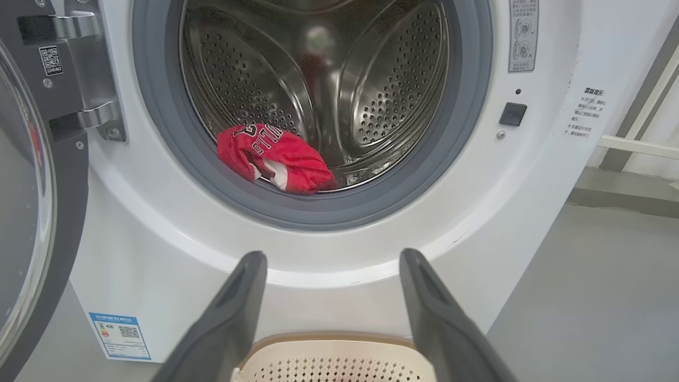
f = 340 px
What's the range from the camera to the steel drum seen at column 332, row 67?
A) 59.1 cm
B) 111.3 cm
C) 31.4 cm
Answer: A) 59.1 cm
Camera-wise, point column 655, row 278 or point column 375, row 168, which is closer?
A) point column 375, row 168
B) point column 655, row 278
Answer: A) point column 375, row 168
Tell me if point column 491, row 176 is farther away than point column 320, row 12.
A) Yes
B) No
Answer: B) No
Tell me how far into the scene point column 129, row 35 sits, measured from the camera.
A) 13.1 cm
B) 28.3 cm
C) 2.8 cm
D) 6.1 cm
Answer: B) 28.3 cm
For this image, determine the depth of point column 656, row 353.
A) 114.1 cm
B) 66.0 cm
C) 22.1 cm
D) 38.2 cm
Answer: B) 66.0 cm
